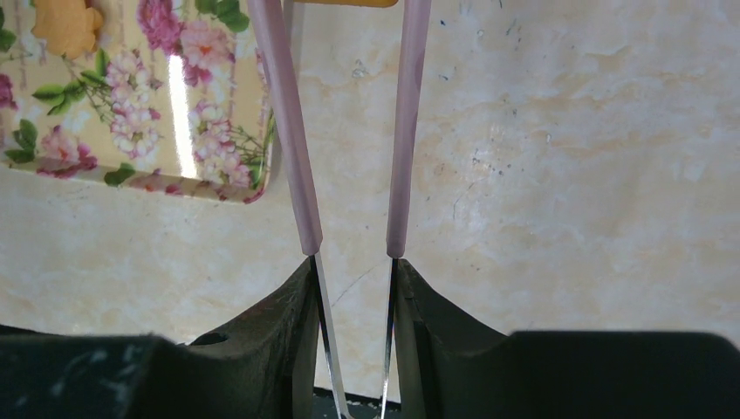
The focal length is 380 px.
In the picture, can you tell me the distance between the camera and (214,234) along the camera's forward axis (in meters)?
0.297

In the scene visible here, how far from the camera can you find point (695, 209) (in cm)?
26.7

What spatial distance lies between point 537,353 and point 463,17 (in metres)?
0.255

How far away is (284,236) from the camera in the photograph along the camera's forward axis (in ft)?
0.964

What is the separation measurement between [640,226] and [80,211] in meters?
0.430

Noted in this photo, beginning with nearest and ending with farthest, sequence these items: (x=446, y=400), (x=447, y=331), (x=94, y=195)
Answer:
(x=446, y=400) → (x=447, y=331) → (x=94, y=195)

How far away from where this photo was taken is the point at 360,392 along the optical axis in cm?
33.0

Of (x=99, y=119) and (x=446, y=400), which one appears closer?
(x=446, y=400)

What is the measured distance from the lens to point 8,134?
0.279m

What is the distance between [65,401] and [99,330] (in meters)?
0.380

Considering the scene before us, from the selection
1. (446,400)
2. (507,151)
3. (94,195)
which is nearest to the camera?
(446,400)

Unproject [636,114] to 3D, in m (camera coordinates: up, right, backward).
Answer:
(0.066, 0.180, -0.252)

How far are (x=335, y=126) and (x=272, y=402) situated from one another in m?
0.230

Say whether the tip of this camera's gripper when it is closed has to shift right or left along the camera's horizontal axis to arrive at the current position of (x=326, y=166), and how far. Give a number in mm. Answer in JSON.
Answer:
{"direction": "left", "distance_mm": 28}

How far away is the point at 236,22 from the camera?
24.7cm

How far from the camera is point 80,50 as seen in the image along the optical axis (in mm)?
244

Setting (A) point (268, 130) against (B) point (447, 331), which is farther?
(A) point (268, 130)

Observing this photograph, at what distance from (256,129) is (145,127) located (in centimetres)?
8.3

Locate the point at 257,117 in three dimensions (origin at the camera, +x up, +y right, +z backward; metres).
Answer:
(0.066, -0.079, -0.265)

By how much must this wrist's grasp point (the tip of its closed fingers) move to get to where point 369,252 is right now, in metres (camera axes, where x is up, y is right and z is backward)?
(-0.011, 0.003, -0.144)

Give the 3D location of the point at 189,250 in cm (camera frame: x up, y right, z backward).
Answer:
(-3.1, -14.5, -30.2)

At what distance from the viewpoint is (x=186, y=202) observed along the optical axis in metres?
0.291

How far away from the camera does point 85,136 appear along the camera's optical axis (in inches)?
10.92

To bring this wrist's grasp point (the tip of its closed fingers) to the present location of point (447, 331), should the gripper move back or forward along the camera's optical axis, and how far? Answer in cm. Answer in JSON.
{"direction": "back", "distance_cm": 7.2}

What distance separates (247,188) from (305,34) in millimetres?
116

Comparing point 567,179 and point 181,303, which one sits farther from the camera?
point 181,303

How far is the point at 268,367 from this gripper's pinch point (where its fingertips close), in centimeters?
9.7
